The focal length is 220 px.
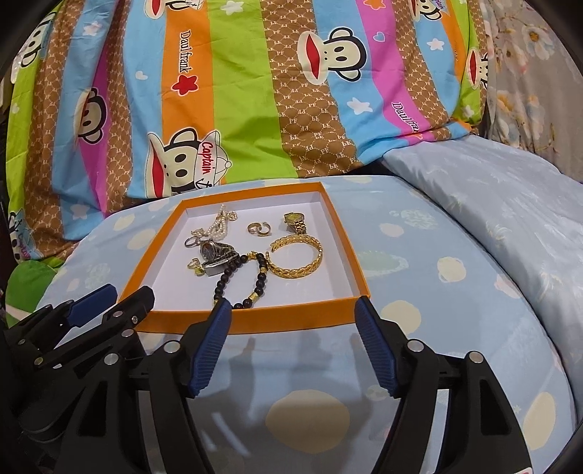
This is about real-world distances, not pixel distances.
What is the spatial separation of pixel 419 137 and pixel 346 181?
0.272m

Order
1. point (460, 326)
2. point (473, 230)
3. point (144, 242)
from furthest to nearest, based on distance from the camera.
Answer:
point (144, 242)
point (473, 230)
point (460, 326)

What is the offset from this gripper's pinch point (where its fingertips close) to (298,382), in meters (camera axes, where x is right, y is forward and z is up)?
(0.003, -0.001, -0.053)

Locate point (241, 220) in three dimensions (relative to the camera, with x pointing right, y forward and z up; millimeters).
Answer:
(-69, 298, 34)

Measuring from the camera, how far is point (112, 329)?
0.083m

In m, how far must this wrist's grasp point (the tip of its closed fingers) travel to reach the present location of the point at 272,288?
0.072

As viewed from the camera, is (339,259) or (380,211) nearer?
(339,259)

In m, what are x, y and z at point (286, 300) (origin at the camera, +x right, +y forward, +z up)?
(-0.005, 0.186, -0.047)

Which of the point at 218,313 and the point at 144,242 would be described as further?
the point at 144,242

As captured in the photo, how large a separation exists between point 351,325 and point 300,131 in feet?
1.427

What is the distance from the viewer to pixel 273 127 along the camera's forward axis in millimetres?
454

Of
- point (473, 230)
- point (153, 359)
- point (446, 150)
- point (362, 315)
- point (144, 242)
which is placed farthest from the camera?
point (446, 150)

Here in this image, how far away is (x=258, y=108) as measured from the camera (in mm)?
438

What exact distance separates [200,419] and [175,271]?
16.2cm

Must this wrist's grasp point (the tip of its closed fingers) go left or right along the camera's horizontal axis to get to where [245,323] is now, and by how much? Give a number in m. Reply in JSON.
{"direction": "left", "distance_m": 0.035}

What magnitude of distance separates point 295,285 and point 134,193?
483 mm

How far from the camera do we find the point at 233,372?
0.136 metres

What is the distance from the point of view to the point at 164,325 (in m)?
0.153

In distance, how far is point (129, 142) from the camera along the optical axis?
432 mm

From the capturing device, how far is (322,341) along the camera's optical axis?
0.152 m

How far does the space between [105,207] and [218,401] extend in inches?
24.07

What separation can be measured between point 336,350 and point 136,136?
2.029 feet

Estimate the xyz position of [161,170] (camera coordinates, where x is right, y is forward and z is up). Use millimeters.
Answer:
(-304, 439, 173)

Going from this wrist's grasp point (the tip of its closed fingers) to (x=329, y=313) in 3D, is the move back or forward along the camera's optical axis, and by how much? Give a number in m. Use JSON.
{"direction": "forward", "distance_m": 0.021}

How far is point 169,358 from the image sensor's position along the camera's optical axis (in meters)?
0.064

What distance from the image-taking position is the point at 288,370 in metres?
0.136

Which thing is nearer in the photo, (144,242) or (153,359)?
(153,359)
